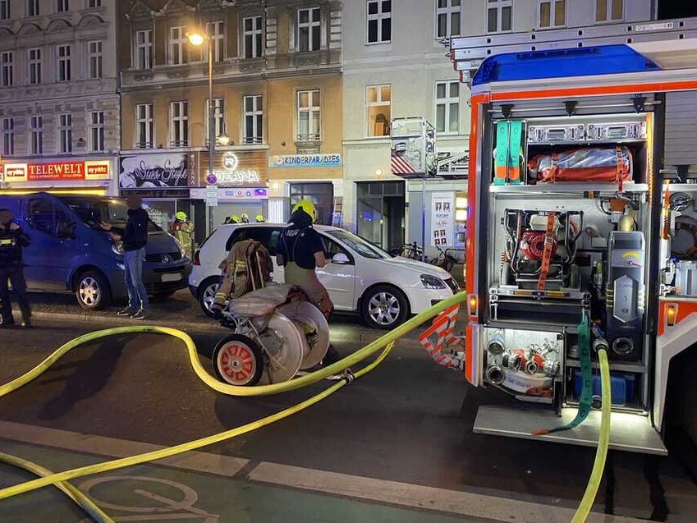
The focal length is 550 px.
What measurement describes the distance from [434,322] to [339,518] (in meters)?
2.11

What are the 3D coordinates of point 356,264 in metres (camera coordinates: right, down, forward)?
(0.13, 0.05, 8.57)

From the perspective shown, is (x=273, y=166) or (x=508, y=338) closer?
(x=508, y=338)

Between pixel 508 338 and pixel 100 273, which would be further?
pixel 100 273

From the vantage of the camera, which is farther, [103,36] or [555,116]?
[103,36]

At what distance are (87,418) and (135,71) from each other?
75.4 feet

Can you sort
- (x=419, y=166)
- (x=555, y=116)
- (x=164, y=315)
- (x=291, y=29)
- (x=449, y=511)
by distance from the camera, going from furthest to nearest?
(x=291, y=29) > (x=419, y=166) > (x=164, y=315) > (x=555, y=116) > (x=449, y=511)

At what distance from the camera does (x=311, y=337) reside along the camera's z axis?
5767 mm

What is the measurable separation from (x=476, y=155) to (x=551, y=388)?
1882mm

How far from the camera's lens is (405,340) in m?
7.73

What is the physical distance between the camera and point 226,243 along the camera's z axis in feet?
30.9

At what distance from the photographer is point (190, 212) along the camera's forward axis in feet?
80.4

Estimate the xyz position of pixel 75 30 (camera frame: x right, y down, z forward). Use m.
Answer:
(-12.54, -10.61, 25.27)

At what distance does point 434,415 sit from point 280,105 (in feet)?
63.1

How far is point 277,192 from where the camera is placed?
22.6 metres

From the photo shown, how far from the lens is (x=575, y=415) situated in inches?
164

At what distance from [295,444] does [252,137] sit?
2018 cm

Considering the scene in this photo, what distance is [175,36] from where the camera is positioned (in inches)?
943

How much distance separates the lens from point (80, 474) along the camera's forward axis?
12.2ft

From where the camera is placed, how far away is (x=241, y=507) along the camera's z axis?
3415 mm

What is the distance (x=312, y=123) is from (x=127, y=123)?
8981mm

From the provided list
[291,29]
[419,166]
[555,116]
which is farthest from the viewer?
[291,29]

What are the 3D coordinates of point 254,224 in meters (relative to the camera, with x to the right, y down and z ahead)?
(-1.62, -0.64, 9.53)
